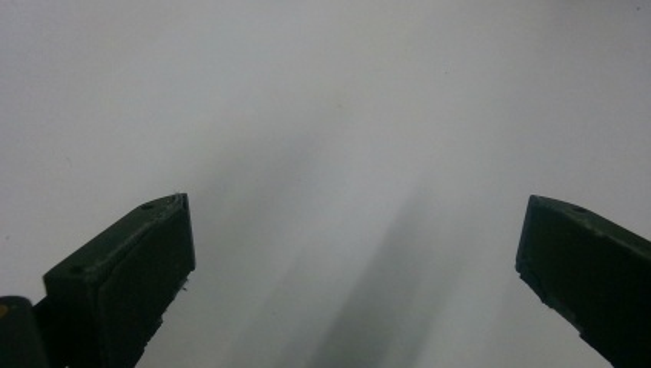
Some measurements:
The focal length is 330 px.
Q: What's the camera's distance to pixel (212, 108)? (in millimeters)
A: 179mm
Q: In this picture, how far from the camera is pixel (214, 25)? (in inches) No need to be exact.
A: 8in
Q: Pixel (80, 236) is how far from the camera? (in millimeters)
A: 144mm
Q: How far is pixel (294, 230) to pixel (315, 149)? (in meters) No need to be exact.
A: 0.05m
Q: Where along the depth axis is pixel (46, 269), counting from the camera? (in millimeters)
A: 137mm
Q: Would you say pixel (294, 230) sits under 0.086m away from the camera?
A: nope
